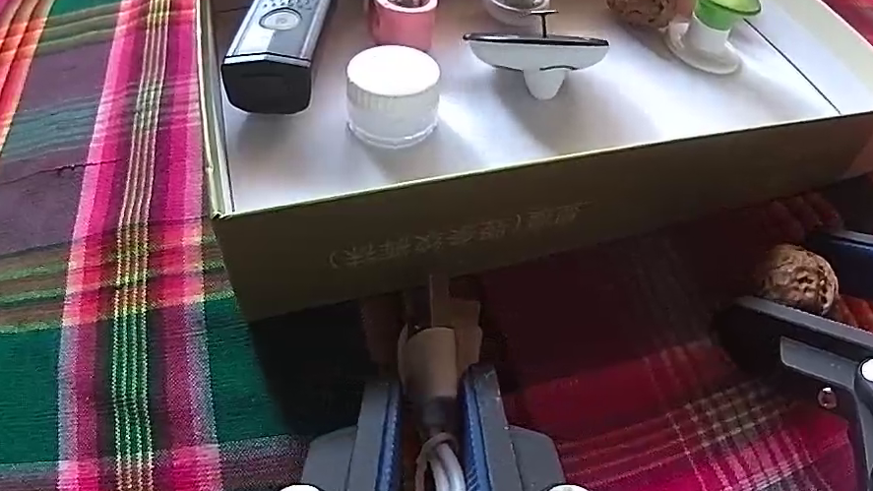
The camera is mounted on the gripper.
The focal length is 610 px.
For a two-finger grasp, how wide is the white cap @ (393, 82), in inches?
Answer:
Looks like 1.0 in.
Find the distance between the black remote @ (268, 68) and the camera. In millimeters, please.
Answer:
Approximately 164 mm.
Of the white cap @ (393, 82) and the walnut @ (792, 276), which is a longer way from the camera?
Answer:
The white cap lies farther out.
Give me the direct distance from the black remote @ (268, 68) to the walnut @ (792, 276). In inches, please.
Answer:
They're about 5.9 in apart.
